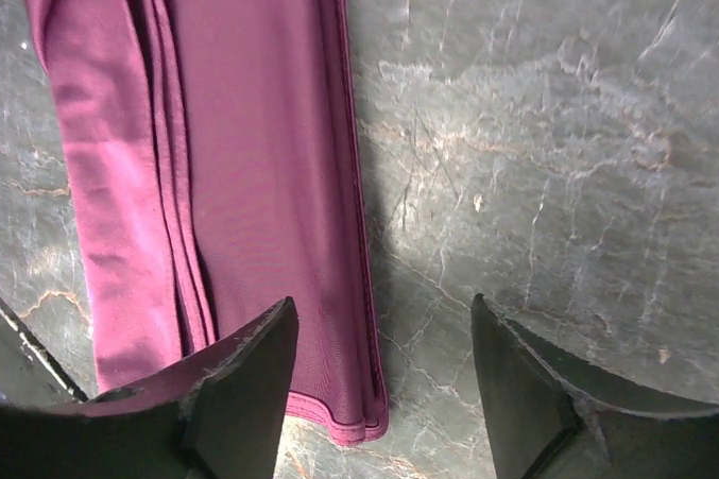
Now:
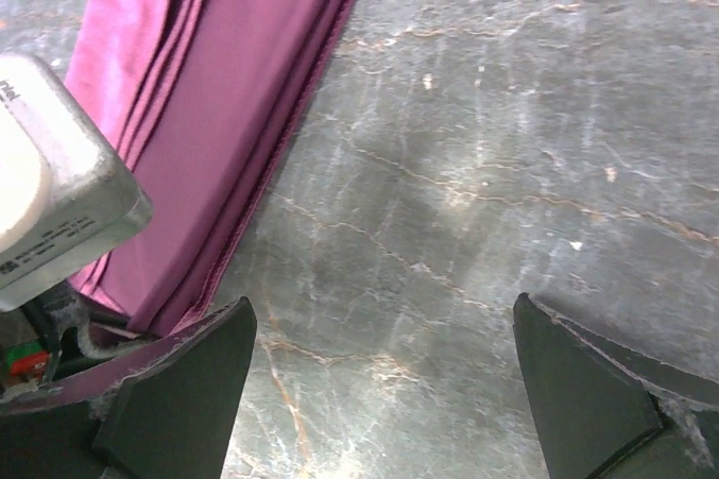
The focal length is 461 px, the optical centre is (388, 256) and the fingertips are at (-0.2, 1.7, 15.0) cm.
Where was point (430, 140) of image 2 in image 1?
[474, 268]
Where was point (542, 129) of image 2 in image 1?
[599, 290]
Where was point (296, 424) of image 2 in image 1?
out of view
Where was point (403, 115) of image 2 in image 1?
[445, 231]
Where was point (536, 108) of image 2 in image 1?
[596, 267]
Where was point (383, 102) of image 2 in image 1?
[424, 210]
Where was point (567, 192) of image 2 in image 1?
[615, 361]
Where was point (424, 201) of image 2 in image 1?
[460, 327]
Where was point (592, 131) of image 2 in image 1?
[652, 307]
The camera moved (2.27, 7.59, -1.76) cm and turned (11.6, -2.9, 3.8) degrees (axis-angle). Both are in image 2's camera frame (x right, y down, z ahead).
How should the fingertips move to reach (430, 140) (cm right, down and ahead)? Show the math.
Same point in image 1: (474, 268)
Lens distortion: small
Without the rotation = (474, 268) rotated by (-11.6, 2.9, -3.8) degrees = (505, 357)
Parallax in y = 357 - 140 = 217 px
Pixels from centre = 357 - 256 = 101 px
Depth = (focal length * move down - pixels from centre * move ahead) / parallax = (461 * 7.59 - 101 * (-1.76)) / 217 = (3498.99 - (-177.76)) / 217 = 3676.75 / 217 = 16.9 cm
Right of the camera = (x - centre x) * depth / focal length = (430 - 388) * 16.9 / 461 = 1.5 cm
Down from the camera = (y - centre y) * depth / focal length = (140 - 256) * 16.9 / 461 = -4.3 cm
From the fingertips = (right, down, depth) - fingertips = (1.5, -4.3, 16.9) - (-0.2, 1.7, 15.0) = (1.7, -6.0, 1.9) cm
Between the fingers? no
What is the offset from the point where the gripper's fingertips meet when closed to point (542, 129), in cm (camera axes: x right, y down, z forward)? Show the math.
Same point in image 1: (599, 290)
Lens distortion: small
Without the rotation = (599, 290) rotated by (-11.6, 2.9, -3.8) degrees = (641, 373)
Parallax in y = 373 - 129 = 244 px
Pixels from centre = 373 - 256 = 117 px
Depth = (focal length * move down - pixels from centre * move ahead) / parallax = (461 * 7.59 - 117 * (-1.76)) / 244 = (3498.99 - (-205.92)) / 244 = 3704.91 / 244 = 15.2 cm
Right of the camera = (x - centre x) * depth / focal length = (542 - 388) * 15.2 / 461 = 5.1 cm
Down from the camera = (y - centre y) * depth / focal length = (129 - 256) * 15.2 / 461 = -4.2 cm
From the fingertips = (right, down, depth) - fingertips = (5.1, -4.2, 15.2) - (-0.2, 1.7, 15.0) = (5.3, -5.9, 0.2) cm
Between the fingers? no
